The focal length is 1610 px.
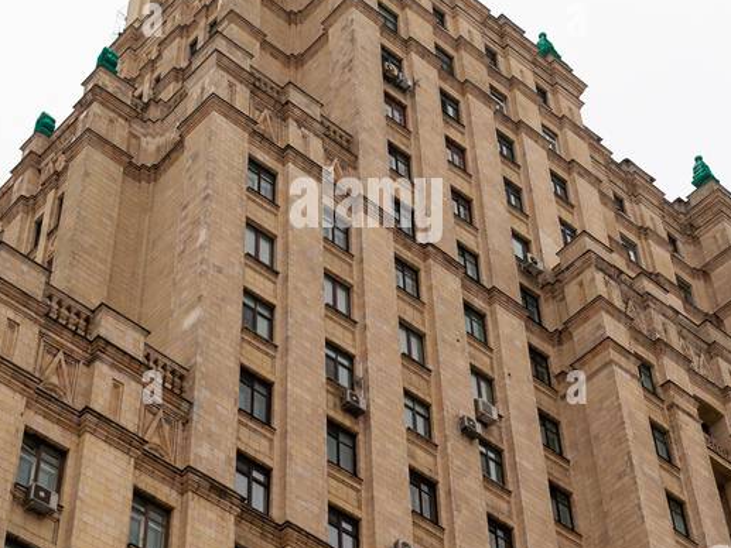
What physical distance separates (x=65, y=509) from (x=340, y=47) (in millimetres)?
27991

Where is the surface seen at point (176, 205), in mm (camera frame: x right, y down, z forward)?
(-5258, -1906, 44749)

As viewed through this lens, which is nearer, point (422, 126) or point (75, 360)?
point (75, 360)

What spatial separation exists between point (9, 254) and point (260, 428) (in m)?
7.30

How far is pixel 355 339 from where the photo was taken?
144 ft

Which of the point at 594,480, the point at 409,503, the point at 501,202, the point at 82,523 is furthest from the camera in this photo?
the point at 501,202

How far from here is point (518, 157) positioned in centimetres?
6065

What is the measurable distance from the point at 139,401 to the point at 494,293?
688 inches

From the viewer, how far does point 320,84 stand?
56.6 meters

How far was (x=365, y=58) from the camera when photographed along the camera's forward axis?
2199 inches

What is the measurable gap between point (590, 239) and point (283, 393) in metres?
18.3

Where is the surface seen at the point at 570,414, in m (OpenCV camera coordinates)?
(6.40, 4.39, 50.38)

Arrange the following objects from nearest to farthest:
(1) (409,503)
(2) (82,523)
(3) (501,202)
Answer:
1. (2) (82,523)
2. (1) (409,503)
3. (3) (501,202)

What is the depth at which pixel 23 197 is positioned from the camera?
51438mm

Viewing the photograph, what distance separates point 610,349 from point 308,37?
17.4 metres

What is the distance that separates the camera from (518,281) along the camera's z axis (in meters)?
53.7

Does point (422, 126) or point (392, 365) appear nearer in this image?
point (392, 365)

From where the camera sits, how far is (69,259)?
4332 centimetres

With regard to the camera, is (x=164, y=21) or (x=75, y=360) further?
(x=164, y=21)

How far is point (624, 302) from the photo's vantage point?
5387 centimetres

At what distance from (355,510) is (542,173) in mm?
24691

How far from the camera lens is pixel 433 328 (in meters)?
47.0

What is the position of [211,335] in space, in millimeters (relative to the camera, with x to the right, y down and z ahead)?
(-3722, 1483, 38942)
